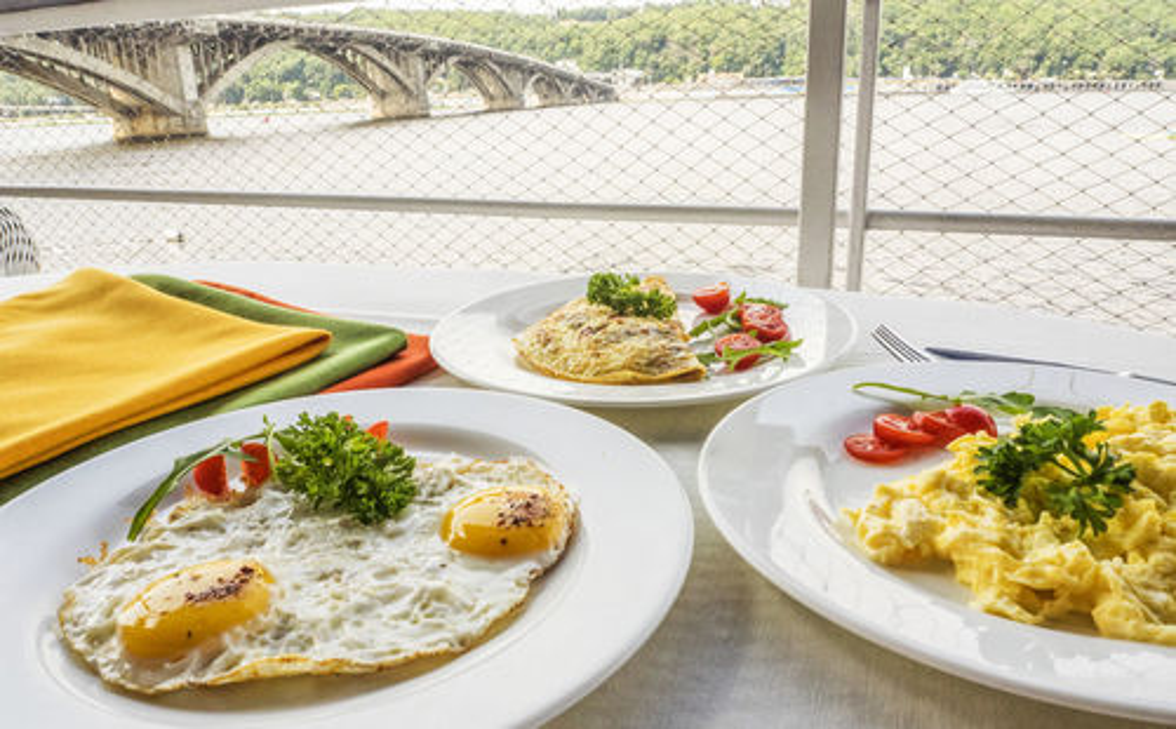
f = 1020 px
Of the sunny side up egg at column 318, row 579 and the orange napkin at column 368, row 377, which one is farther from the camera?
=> the orange napkin
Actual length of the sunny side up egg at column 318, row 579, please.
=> approximately 19.4 centimeters
